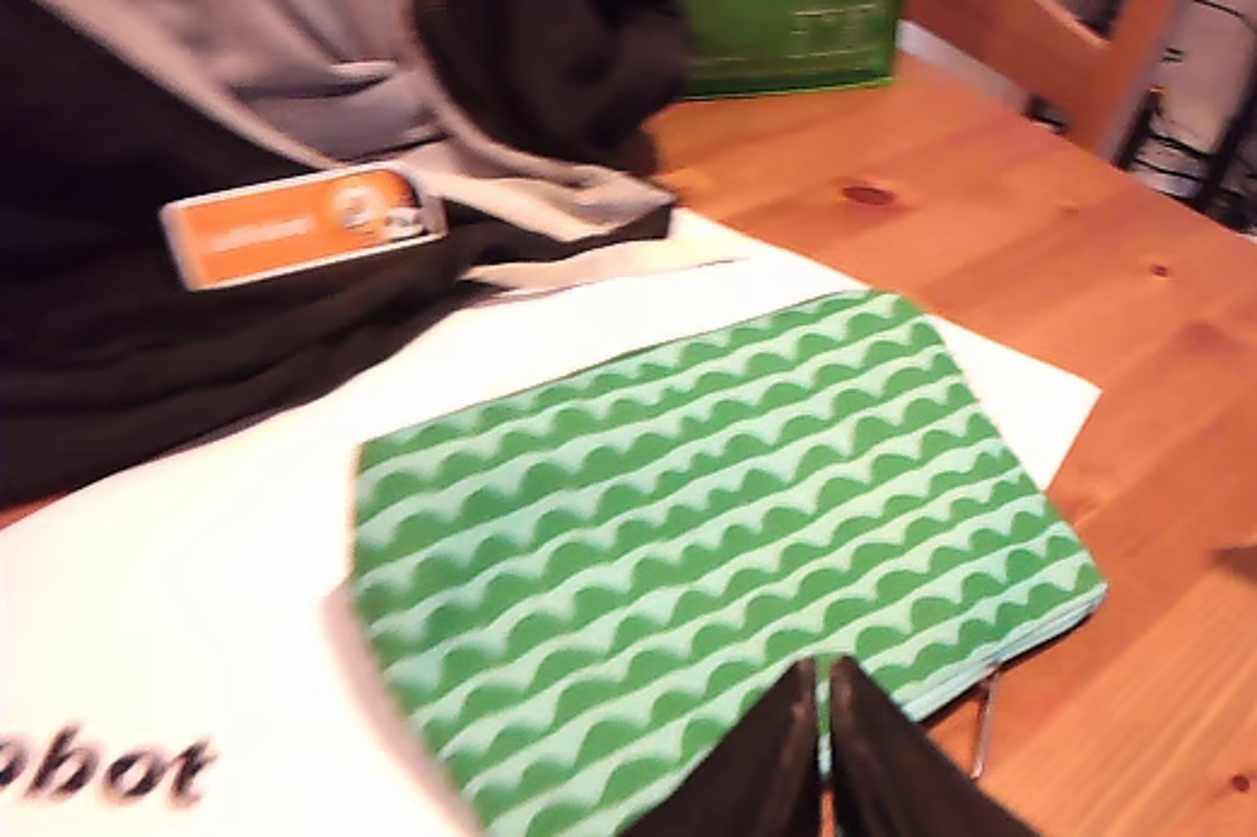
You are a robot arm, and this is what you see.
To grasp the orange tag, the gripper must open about 1.5 in.
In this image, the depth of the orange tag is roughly 17.7 in.
